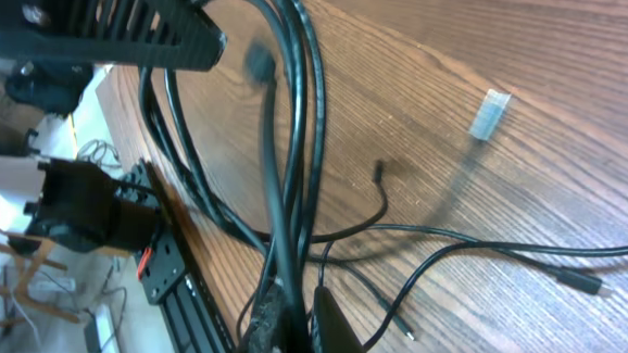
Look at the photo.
### What distance separates the spot at <574, 129> from the camera in inches? Round it.
11

### Less than 7.4in from the camera: is that where the spot at <625, 140> is?
No.

### Tell me the distance between the camera and the spot at <17, 340>. Use inches. Round it.
87

### Need depth of the spot at <498, 7> from the camera. Use inches. Round it.
14

### How far off is the spot at <617, 42> from whoever took this picture in inches? Round it.
11

### What's the distance from my viewpoint to the spot at <588, 16> in inches? Round it.
12

### Work out how far the spot at <215, 345> is from the camera's viewpoint. Use inches. Round it.
14

